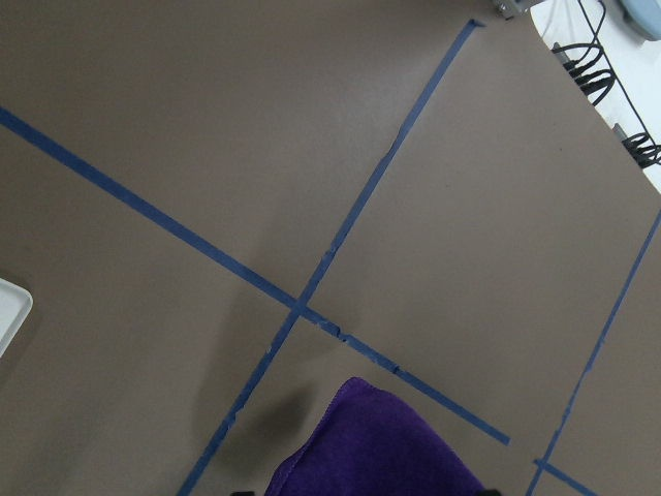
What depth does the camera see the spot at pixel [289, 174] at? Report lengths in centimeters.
41.6 cm.
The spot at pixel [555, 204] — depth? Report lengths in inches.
22.5 in.
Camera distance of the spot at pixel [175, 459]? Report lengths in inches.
15.3 in.
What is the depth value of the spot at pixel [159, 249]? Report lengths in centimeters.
37.2 cm.
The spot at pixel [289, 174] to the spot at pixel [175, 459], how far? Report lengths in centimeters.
25.4 cm.
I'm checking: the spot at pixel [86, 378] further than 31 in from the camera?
No.
